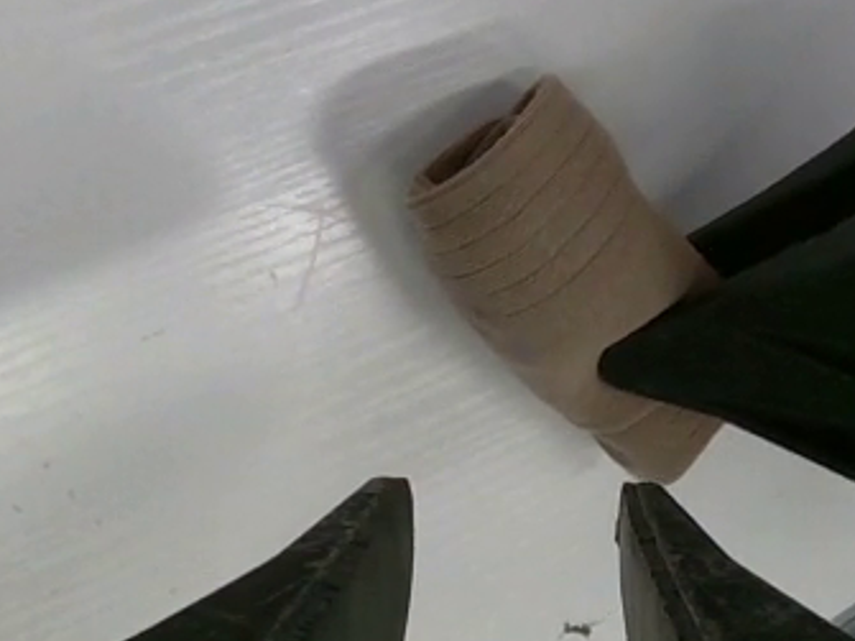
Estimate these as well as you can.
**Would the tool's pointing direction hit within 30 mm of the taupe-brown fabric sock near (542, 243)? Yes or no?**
yes

